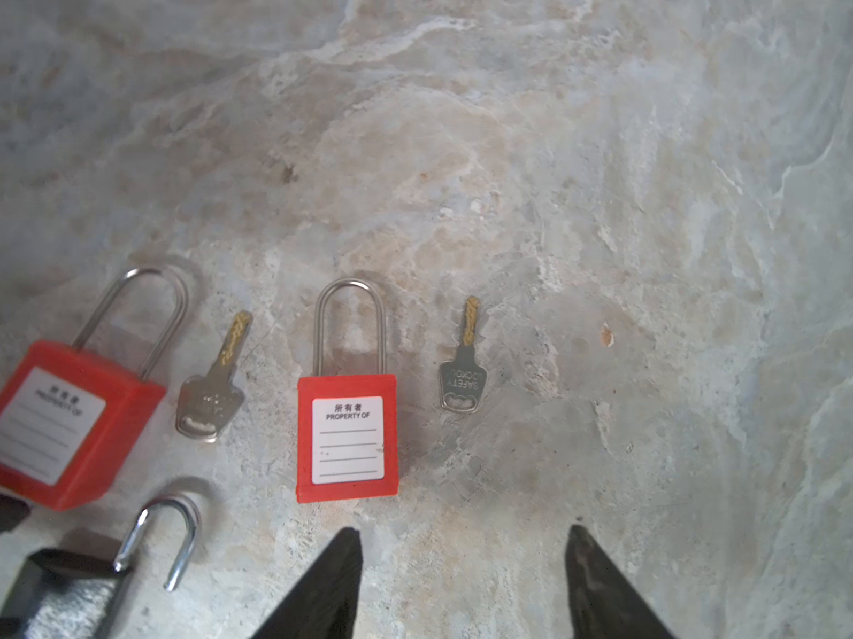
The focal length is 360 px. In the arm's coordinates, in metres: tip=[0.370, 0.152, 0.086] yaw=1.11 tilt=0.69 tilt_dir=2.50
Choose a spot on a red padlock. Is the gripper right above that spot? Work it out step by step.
Red padlock: pixel (50, 444)
Spot straight below the gripper: (427, 495)
Offset right in the image ~ -0.135 m
Offset up in the image ~ 0.025 m
Image right, in the arm's axes = (cos(yaw), sin(yaw)) = (cos(1.11), sin(1.11)) = (0.445, 0.896)
Image up, in the arm's axes = (-sin(yaw), cos(yaw)) = (-0.896, 0.445)
Move = offset right * image right + offset up * image up = -0.135 * (0.445, 0.896) + 0.025 * (-0.896, 0.445) = (-0.082, -0.110) m
New position = tip + move = (0.370, 0.152) + (-0.082, -0.110) = (0.288, 0.042) m
Length of the move = sqrt((-0.082)**2 + (-0.110)**2) = 0.137 m
Lined up (within 0.02 m)? 0.137 >= 0.02, so no
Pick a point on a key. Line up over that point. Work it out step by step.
Key: pixel (463, 377)
Spot straight below the gripper: (427, 495)
Offset right in the image ~ 0.017 m
Offset up in the image ~ 0.050 m
Image right, in the arm's axes = (cos(yaw), sin(yaw)) = (cos(1.11), sin(1.11)) = (0.445, 0.896)
Image up, in the arm's axes = (-sin(yaw), cos(yaw)) = (-0.896, 0.445)
Move = offset right * image right + offset up * image up = 0.017 * (0.445, 0.896) + 0.050 * (-0.896, 0.445) = (-0.037, 0.037) m
New position = tip + move = (0.370, 0.152) + (-0.037, 0.037) = (0.333, 0.189) m
Length of the move = sqrt((-0.037)**2 + 0.037**2) = 0.052 m
Already lined up (within 0.02 m)? 0.052 >= 0.02, so no
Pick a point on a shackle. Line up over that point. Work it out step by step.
Shackle: pixel (136, 272)
Spot straight below the gripper: (427, 495)
Offset right in the image ~ -0.128 m
Offset up in the image ~ 0.091 m
Image right, in the arm's axes = (cos(yaw), sin(yaw)) = (cos(1.11), sin(1.11)) = (0.445, 0.896)
Image up, in the arm's axes = (-sin(yaw), cos(yaw)) = (-0.896, 0.445)
Move = offset right * image right + offset up * image up = -0.128 * (0.445, 0.896) + 0.091 * (-0.896, 0.445) = (-0.138, -0.074) m
New position = tip + move = (0.370, 0.152) + (-0.138, -0.074) = (0.232, 0.078) m
Length of the move = sqrt((-0.138)**2 + (-0.074)**2) = 0.157 m
Already lined up (within 0.02 m)? 0.157 >= 0.02, so no
